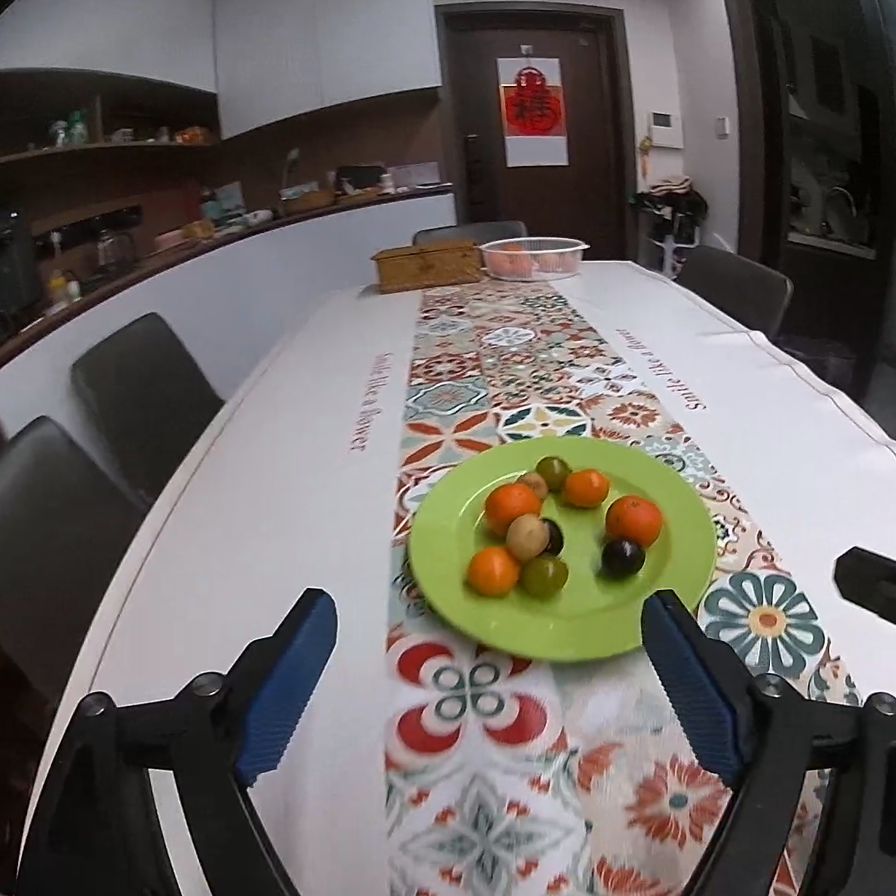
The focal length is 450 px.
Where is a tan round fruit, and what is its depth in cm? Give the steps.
Pixel: (528, 533)
Edge pixels: (511, 553), (542, 521)
Apparent size = √((542 - 511)² + (553 - 521)²) = 45 px
True size ≈ 2.8 cm
Depth = focal length · true size / apparent size = 450 · 2.8 / 45 = 28.0 cm
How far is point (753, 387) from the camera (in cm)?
49.9
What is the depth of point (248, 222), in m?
1.650
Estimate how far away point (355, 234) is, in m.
1.722
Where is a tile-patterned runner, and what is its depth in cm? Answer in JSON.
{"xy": [548, 793], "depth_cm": 18.4}
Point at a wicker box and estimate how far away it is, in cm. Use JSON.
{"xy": [439, 264], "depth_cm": 98.2}
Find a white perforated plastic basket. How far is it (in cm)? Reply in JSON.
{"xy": [532, 257], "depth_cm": 94.0}
